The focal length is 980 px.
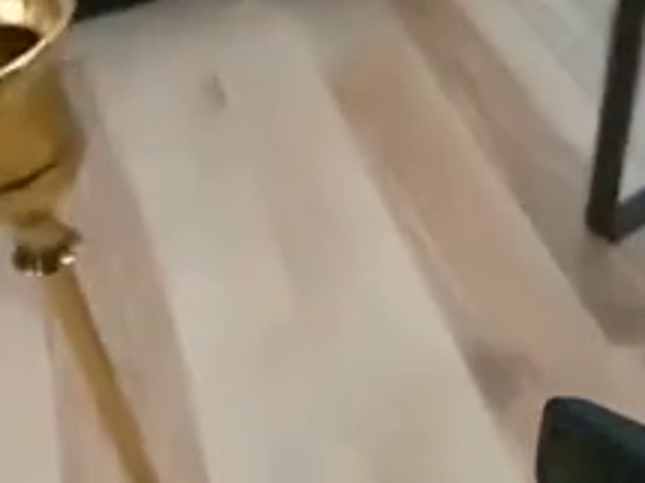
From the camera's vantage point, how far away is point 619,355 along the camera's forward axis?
1.054 ft

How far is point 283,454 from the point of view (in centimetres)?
30.8

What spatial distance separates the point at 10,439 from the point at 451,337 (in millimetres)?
153

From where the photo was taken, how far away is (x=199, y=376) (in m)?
0.335

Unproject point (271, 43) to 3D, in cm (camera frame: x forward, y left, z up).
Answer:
(47.9, 2.6, 9.6)

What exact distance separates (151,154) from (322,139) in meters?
0.076

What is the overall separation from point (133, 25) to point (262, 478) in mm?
293

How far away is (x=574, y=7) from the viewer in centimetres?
46.6

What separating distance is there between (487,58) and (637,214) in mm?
115

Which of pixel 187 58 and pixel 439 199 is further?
pixel 187 58

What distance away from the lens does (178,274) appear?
1.222ft

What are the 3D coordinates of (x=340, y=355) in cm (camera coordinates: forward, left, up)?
(33.5, -0.5, -3.9)

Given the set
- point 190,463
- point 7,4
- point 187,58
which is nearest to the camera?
point 7,4

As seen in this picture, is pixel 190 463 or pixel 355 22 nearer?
pixel 190 463

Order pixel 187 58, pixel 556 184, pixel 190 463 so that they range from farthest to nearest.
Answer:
1. pixel 187 58
2. pixel 556 184
3. pixel 190 463

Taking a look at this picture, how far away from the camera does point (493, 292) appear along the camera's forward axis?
0.347 meters

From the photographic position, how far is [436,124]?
417 millimetres

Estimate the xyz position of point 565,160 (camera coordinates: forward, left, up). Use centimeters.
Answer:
(39.1, -9.0, 3.1)

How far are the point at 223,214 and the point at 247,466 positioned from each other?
12.1cm

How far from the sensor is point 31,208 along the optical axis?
0.442 ft

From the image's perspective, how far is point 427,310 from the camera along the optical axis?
0.344 metres

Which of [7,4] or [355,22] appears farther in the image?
[355,22]

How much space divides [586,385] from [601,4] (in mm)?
217
